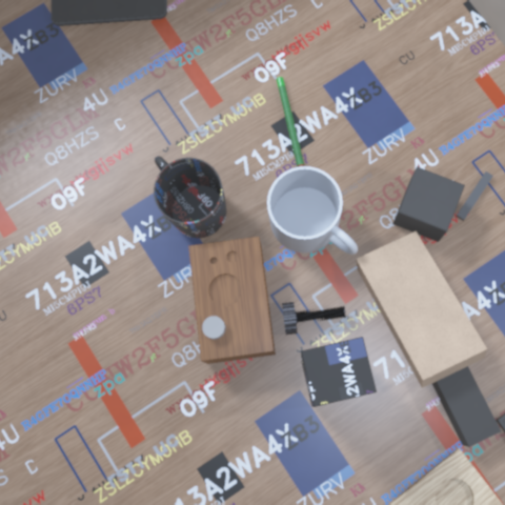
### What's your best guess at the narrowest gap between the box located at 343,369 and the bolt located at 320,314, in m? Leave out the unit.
0.032

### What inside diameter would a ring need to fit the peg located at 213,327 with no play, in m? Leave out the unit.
0.025

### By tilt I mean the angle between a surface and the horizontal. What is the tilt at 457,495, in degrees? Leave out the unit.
0

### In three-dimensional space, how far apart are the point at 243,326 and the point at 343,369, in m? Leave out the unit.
0.169

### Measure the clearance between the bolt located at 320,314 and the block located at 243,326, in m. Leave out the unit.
0.015

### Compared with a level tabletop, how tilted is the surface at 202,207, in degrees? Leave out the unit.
0

